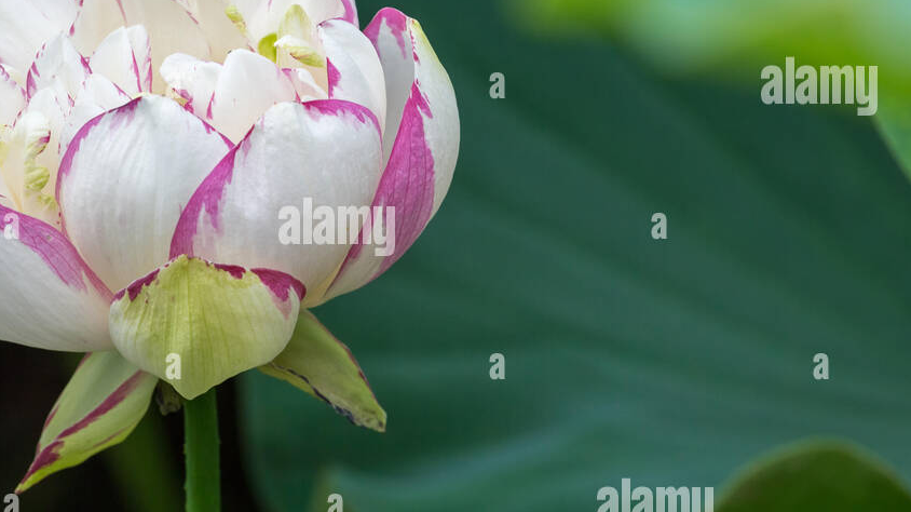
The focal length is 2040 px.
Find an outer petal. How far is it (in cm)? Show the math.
Location: (405, 147)
Endpoints: (382, 273), (419, 26)
Apparent size = sqrt((419 - 382)**2 + (273 - 26)**2) = 250 px
True size ~ 6.1 cm
Depth = focal length * true size / apparent size = 2040 * 6.1 / 250 = 49.8 cm
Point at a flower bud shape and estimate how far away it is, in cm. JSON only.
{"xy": [153, 150], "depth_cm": 48.0}
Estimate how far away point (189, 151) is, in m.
0.482
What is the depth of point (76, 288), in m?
0.493
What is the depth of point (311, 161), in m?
0.475
